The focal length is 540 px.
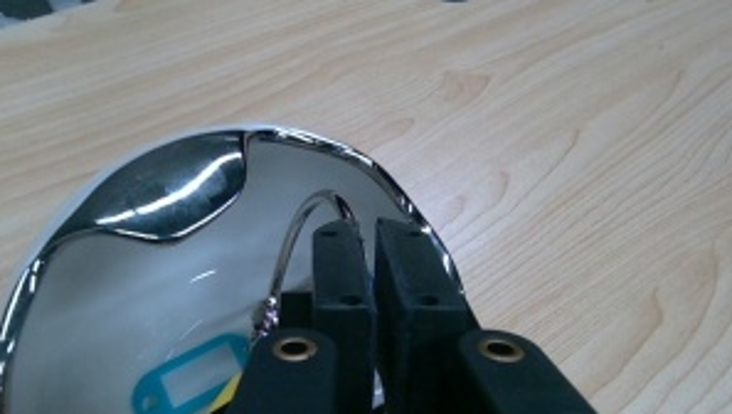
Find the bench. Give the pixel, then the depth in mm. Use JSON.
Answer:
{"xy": [590, 124], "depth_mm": 346}

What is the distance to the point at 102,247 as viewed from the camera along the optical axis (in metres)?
0.130

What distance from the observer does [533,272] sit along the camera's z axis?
10.93 inches

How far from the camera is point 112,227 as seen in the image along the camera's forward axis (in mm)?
119

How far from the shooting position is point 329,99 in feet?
1.041

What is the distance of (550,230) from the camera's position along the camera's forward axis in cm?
29.5

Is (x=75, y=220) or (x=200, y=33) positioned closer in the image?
(x=75, y=220)

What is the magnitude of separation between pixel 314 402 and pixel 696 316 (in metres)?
0.281

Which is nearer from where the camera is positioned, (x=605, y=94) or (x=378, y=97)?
(x=378, y=97)

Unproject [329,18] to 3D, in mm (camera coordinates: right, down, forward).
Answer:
(-25, -124, 358)

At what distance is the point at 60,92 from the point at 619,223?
1.039 ft

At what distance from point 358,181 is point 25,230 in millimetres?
171

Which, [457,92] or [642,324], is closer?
[642,324]

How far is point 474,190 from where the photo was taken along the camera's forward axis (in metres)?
0.300

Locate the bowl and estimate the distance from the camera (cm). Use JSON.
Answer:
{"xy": [149, 193], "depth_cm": 12.6}

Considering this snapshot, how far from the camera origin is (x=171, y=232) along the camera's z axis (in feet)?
0.402

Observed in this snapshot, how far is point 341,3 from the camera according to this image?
0.368 m

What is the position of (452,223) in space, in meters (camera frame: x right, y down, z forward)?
(0.044, 0.009, 0.285)

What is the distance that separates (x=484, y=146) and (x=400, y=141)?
1.96 inches

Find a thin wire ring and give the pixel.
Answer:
[301, 220]

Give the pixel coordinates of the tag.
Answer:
[191,380]
